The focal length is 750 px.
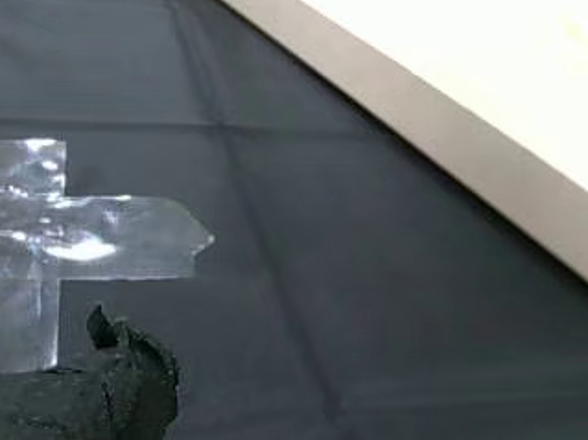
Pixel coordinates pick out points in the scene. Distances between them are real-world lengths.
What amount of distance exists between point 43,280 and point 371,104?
9.31 inches

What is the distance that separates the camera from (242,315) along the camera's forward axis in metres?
0.263

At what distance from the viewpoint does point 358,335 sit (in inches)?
10.33

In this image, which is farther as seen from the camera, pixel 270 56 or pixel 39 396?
pixel 270 56

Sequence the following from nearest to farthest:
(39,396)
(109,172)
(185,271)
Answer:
(39,396)
(185,271)
(109,172)

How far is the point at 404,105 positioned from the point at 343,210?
0.339 ft

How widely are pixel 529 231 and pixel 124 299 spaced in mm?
191

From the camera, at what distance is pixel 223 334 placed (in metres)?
0.253

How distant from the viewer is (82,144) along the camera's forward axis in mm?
357

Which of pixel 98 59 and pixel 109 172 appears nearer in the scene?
pixel 109 172

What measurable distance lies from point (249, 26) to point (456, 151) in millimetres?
219

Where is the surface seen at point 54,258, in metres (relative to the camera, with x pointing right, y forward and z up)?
(-0.086, 0.277, -0.015)

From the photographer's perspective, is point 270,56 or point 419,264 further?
point 270,56

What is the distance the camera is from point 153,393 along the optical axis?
0.093 meters

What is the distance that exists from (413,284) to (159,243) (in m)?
0.101

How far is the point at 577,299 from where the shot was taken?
306 mm

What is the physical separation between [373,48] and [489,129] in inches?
3.99

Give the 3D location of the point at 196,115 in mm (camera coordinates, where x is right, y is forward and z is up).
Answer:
(-50, 404, 54)

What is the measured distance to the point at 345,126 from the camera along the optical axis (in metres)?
0.424

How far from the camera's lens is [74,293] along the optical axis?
0.260m

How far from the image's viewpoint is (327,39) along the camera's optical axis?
47.2 cm

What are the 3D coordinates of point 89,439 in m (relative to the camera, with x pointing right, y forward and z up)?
(-0.020, 0.074, -0.022)

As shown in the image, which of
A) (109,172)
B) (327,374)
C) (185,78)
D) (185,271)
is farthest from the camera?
(185,78)
